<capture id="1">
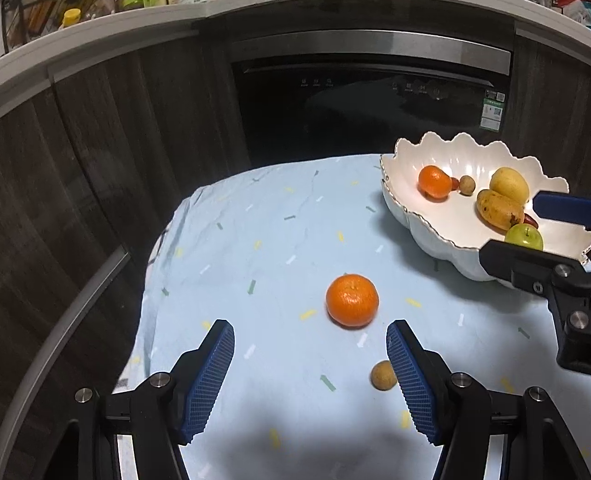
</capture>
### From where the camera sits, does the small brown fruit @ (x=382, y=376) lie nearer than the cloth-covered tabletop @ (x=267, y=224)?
yep

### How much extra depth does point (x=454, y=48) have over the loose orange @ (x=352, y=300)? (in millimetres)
145

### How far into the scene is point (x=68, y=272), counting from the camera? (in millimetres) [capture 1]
338

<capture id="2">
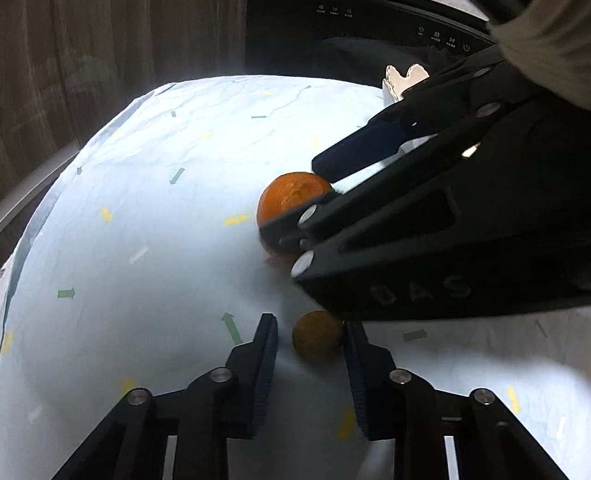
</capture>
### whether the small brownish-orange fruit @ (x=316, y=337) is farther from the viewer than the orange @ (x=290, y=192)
nope

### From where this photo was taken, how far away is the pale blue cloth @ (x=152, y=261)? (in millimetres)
140

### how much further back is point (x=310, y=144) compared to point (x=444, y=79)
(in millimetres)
135

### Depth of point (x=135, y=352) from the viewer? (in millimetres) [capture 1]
223

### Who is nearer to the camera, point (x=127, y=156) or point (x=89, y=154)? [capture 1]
point (x=89, y=154)

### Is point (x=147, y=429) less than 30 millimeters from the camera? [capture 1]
nope

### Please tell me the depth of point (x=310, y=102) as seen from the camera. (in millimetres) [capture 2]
291

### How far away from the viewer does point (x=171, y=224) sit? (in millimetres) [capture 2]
158

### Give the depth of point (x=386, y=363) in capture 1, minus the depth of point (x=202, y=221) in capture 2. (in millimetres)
26

